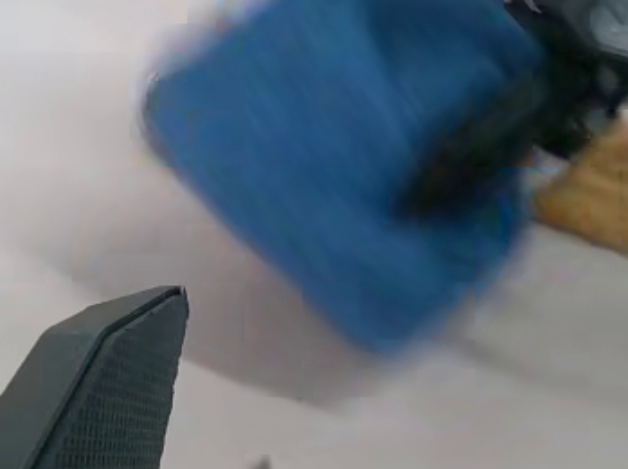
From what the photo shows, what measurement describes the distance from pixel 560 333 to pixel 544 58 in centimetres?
7.7

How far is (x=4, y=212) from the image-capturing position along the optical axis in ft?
0.675

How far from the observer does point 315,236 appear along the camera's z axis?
165 millimetres

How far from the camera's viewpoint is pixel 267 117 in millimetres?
167

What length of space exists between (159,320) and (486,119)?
11.8 cm

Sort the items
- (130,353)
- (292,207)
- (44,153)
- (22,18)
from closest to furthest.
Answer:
(130,353) < (292,207) < (44,153) < (22,18)

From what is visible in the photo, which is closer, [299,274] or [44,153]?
[299,274]

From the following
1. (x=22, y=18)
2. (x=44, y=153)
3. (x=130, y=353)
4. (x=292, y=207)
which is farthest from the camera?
(x=22, y=18)

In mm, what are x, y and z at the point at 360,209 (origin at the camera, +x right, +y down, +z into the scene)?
(11, -6, 170)

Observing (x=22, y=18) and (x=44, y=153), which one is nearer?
(x=44, y=153)

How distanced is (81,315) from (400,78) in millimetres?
113

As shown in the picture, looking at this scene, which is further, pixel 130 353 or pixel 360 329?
pixel 360 329

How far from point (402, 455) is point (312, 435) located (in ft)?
0.069

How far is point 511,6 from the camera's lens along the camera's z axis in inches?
7.72

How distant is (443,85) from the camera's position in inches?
7.21

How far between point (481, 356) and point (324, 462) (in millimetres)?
55

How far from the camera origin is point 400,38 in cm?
18.2

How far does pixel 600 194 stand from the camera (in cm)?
24.9

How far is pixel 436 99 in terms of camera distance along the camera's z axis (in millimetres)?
181

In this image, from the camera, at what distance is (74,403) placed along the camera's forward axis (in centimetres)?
6.9

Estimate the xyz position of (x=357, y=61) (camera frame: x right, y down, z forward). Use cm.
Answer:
(1.1, -4.2, 17.3)

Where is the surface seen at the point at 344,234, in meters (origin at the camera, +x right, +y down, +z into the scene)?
(0.007, 0.000, 0.166)
